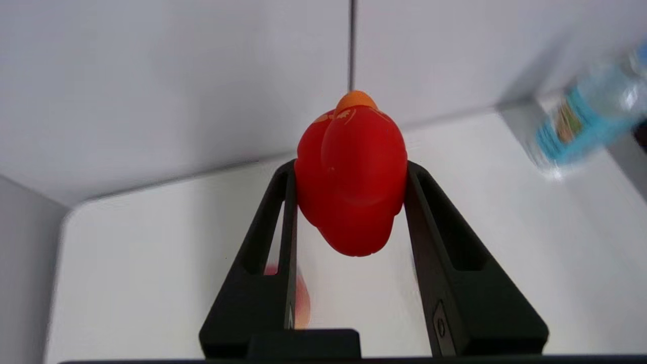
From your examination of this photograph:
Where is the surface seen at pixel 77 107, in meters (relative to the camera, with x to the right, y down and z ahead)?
(-0.230, -0.072, 0.295)

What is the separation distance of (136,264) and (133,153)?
0.13 meters

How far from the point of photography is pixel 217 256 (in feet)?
1.24

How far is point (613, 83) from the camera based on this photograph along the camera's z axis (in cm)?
29.3

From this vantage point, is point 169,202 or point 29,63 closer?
point 29,63

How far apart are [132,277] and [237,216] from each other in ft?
0.44

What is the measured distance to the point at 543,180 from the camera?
40.1 centimetres

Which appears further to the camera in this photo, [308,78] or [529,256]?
[529,256]

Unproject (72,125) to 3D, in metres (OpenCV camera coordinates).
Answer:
(-0.248, -0.060, 0.313)

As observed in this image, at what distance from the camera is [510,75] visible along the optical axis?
1.294 ft

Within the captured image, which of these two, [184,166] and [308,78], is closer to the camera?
[308,78]

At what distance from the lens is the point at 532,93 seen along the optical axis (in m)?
0.44

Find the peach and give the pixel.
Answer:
[302,303]

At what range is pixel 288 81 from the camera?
322mm

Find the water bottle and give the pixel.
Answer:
[586,126]

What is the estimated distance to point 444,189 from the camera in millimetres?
402

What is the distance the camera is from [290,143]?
16.49 inches

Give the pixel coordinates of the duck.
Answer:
(353,187)

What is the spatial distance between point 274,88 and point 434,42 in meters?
0.16

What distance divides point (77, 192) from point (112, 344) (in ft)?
0.67
